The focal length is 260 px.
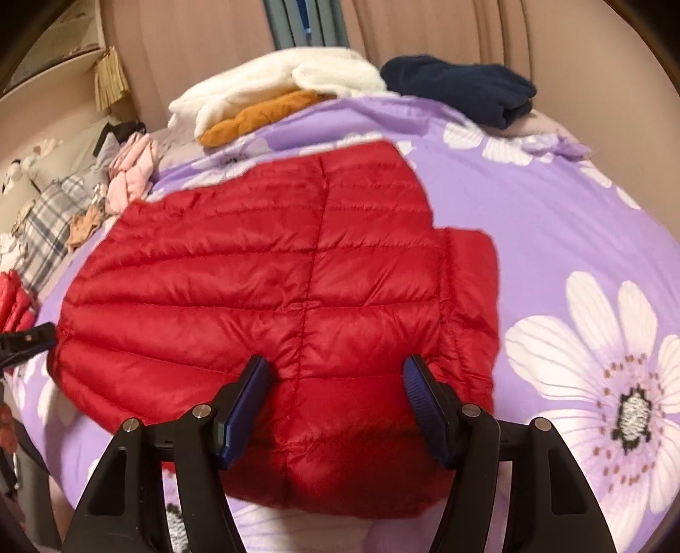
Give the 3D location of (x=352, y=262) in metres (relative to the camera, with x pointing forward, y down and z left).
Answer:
(0.143, -0.014, -0.007)

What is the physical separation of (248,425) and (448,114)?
0.499m

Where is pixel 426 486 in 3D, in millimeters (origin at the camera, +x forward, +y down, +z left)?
(83, 83, -37)

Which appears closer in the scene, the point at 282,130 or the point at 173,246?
the point at 173,246

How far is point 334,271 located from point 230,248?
6.9 cm

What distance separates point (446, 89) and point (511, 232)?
351mm

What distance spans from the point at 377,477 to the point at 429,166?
321 millimetres

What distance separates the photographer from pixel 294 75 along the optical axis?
412 mm

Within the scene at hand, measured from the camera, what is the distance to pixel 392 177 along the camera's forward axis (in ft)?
0.612

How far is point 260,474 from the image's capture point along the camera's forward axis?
9.1 cm

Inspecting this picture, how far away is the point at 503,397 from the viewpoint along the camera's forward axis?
11.9 centimetres

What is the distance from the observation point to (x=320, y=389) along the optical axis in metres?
0.114

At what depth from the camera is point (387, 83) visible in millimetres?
433

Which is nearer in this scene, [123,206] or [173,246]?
[173,246]

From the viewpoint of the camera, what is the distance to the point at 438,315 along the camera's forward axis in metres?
0.125

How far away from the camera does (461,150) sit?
31.6 cm

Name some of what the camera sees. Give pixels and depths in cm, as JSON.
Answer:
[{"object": "purple flowered bedspread", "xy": [552, 204], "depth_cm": 20.6}, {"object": "orange garment", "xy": [260, 117], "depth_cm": 43.1}, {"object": "white fleece", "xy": [271, 80], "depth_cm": 40.9}, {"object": "navy garment", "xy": [463, 87], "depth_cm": 32.6}]

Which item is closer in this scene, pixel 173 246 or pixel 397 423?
pixel 397 423
